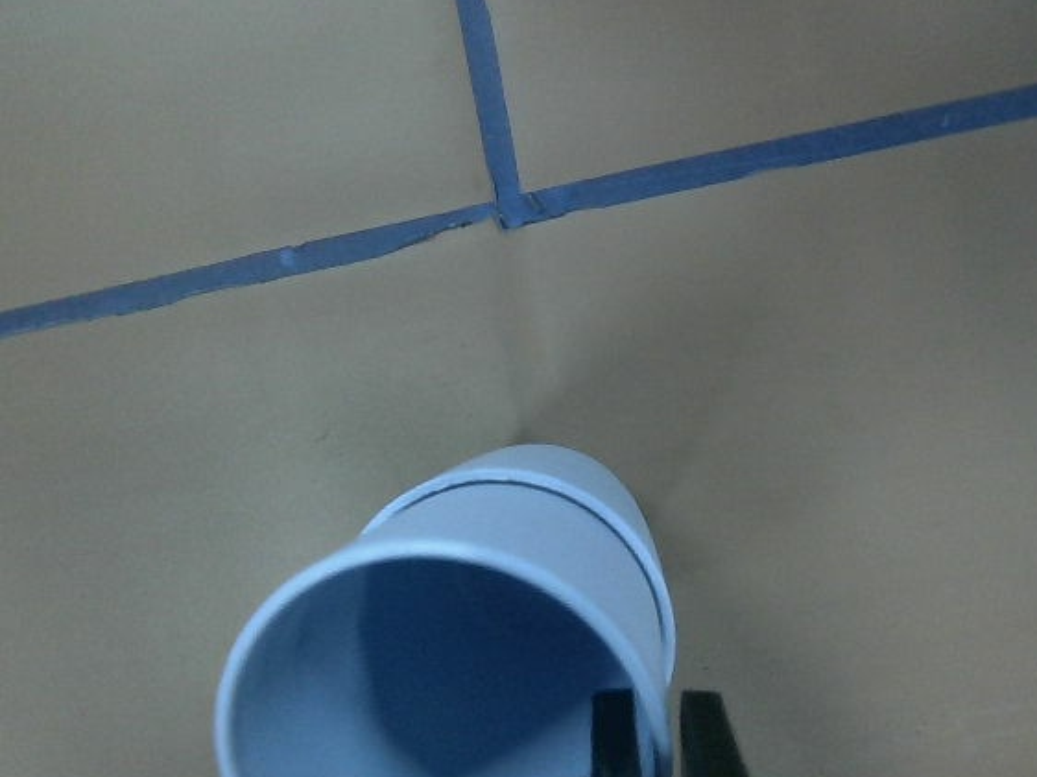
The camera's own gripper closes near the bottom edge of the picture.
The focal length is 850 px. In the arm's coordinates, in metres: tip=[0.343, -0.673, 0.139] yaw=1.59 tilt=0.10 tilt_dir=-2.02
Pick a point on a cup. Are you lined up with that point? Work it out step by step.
Cup: pixel (416, 680)
Going straight down, the gripper lands at: (665, 614)
Gap right in the picture ≈ -0.061 m
Gap up in the picture ≈ -0.003 m
Picture right, in the arm's axes = (cos(yaw), sin(yaw)) = (cos(1.59), sin(1.59)) = (-0.019, 1.000)
Picture up, in the arm's axes = (-sin(yaw), cos(yaw)) = (-1.000, -0.019)
Move = gap right × picture right + gap up × picture up = -0.061 × (-0.019, 1.000) + (-0.003) × (-1.000, -0.019) = (0.004, -0.061) m
Goal = tip + move = (0.343, -0.673) + (0.004, -0.061) = (0.347, -0.734) m
Distance to move = √(0.004² + (-0.061)²) = 0.061 m
Lined up (within 0.02 m)? 0.061 ≥ 0.02, so no
